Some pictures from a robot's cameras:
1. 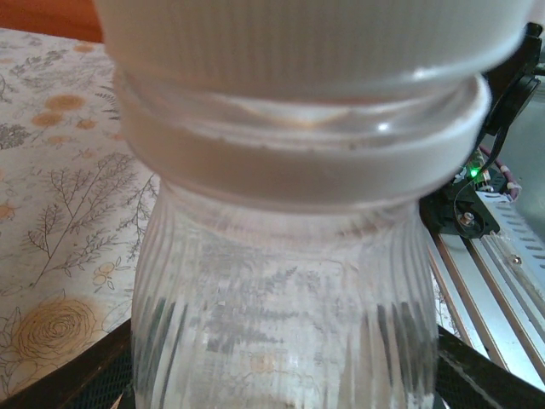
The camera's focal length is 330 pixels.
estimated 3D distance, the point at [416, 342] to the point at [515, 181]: 16.0 inches
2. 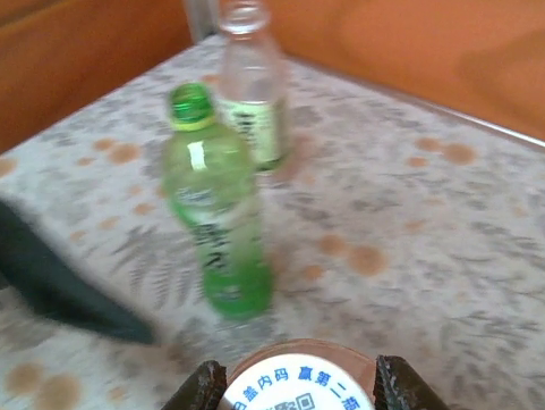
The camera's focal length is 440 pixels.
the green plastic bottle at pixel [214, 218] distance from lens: 11.9 inches
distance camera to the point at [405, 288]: 16.1 inches
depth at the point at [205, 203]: 11.5 inches
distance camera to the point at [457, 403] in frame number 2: 13.0 inches
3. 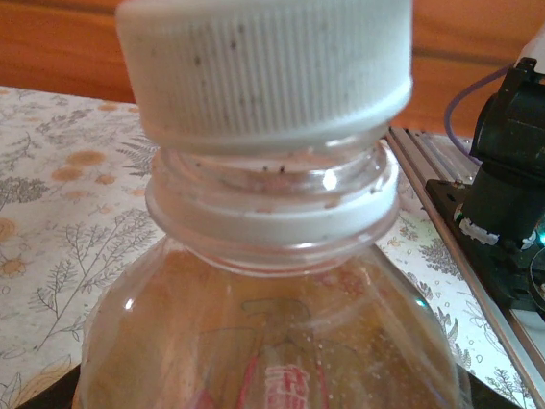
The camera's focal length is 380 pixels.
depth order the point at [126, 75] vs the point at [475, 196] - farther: the point at [126, 75]
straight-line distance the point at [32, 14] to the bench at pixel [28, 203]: 16.4 inches
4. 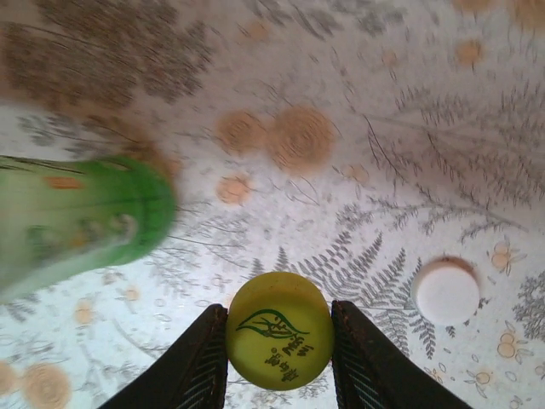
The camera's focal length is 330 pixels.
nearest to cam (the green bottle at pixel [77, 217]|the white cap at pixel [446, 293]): the green bottle
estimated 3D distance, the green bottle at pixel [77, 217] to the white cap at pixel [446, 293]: 8.2 inches
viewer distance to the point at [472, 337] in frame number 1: 9.0 inches
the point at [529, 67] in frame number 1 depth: 10.4 inches
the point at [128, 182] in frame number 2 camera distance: 22.1 inches
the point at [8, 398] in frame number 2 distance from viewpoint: 14.8 inches
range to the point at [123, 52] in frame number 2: 31.0 inches
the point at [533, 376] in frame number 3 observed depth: 9.3 inches
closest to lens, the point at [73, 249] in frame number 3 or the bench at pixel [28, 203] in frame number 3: the point at [73, 249] in frame number 3
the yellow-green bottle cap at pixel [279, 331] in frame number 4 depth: 3.4 inches
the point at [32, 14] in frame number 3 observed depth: 22.5 inches
